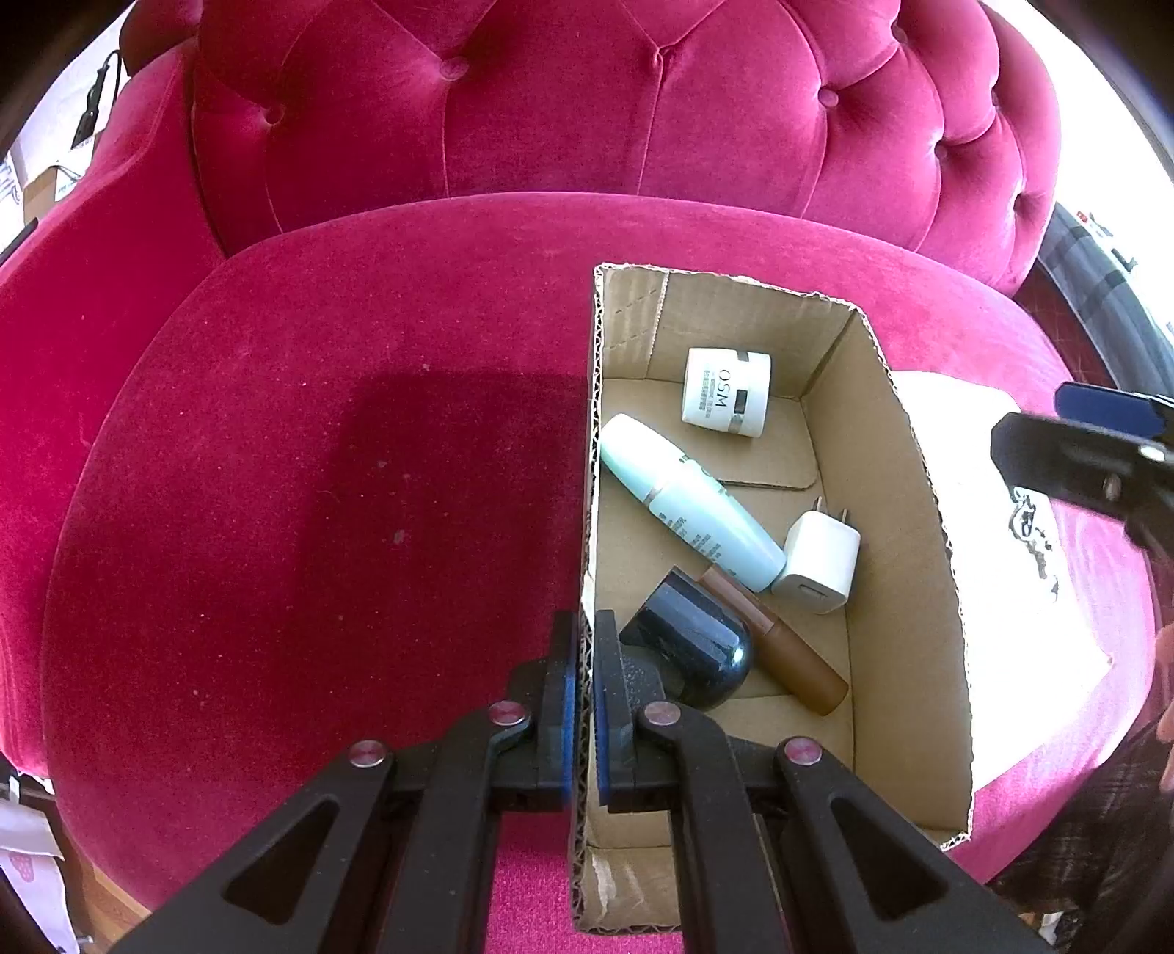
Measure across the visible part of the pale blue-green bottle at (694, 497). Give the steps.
True size ≈ 2.8 cm
Edge pixels: (667, 527), (713, 478)
Size in pixels = √((713 - 667)² + (527 - 478)²) = 67 px
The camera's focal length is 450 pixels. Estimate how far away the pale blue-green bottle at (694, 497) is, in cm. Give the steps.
Distance from the camera = focal length × true size / size in pixels = 450 × 2.8 / 67 = 18.8 cm
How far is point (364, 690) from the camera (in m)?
0.164
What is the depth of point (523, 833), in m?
0.143
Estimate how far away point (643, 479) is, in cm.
18.4
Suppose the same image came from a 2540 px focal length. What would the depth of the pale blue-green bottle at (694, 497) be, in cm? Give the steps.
Distance from the camera = focal length × true size / size in pixels = 2540 × 2.8 / 67 = 106.1 cm
